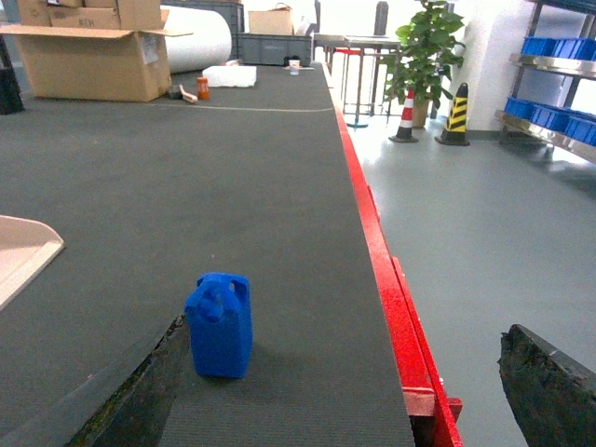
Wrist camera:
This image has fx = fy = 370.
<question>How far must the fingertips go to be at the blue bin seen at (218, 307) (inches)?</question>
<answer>8.6 inches</answer>
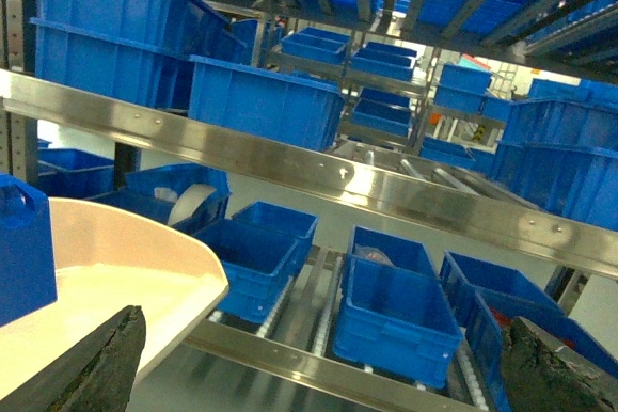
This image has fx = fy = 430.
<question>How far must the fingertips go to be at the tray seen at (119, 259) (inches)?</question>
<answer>11.5 inches</answer>
